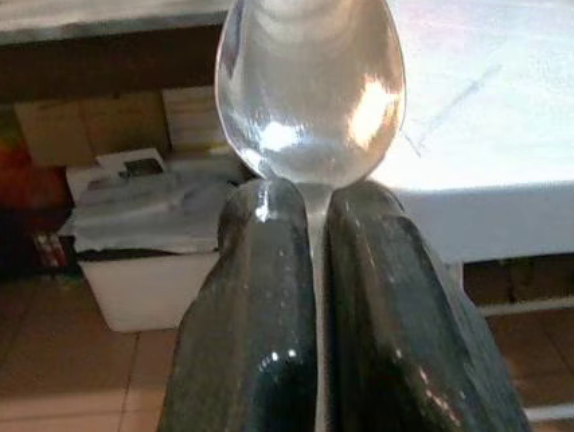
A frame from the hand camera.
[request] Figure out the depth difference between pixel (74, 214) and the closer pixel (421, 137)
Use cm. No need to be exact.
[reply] Depth-wise, pixel (74, 214) exceeds pixel (421, 137) by 79 centimeters.
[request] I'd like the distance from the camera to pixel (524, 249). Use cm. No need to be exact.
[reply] In this image, the depth of pixel (524, 249) is roughly 24 centimeters.
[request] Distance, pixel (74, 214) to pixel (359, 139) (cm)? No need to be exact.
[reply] The Euclidean distance from pixel (74, 214) to pixel (359, 139) measures 105 centimeters.
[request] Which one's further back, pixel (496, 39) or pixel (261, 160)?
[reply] From the camera's viewpoint, the farther of pixel (496, 39) and pixel (261, 160) is pixel (496, 39).
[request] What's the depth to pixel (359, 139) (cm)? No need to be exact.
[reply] From the viewpoint of this photo, pixel (359, 139) is 11 centimeters away.
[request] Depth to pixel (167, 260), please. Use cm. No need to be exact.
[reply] In this image, the depth of pixel (167, 260) is roughly 104 centimeters.
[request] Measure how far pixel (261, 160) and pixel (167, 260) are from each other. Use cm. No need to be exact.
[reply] The distance from pixel (261, 160) to pixel (167, 260) is 96 centimeters.
